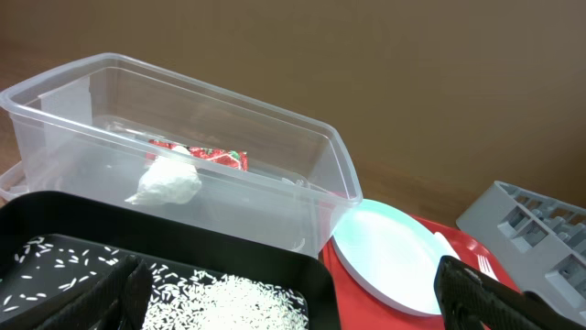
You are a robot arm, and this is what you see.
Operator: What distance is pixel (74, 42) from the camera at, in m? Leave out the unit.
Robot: 0.527
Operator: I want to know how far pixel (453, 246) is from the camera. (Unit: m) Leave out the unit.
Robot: 0.468
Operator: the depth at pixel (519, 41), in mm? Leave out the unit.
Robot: 543
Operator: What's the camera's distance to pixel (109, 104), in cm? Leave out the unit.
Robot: 38.1
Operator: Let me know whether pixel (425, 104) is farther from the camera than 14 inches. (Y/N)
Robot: Y
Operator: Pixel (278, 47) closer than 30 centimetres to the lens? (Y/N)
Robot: N
